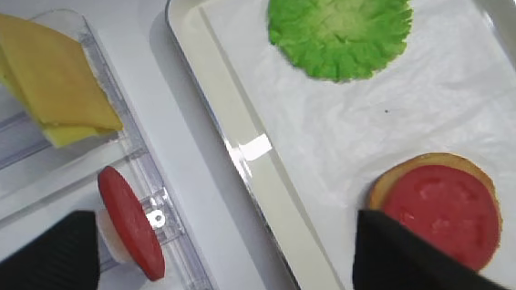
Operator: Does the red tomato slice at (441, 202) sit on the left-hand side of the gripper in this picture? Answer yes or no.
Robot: No.
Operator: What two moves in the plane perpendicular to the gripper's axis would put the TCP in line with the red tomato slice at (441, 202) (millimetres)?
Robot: Right by 158mm, then down by 93mm.
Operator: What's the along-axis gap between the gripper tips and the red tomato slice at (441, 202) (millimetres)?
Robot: 184mm.
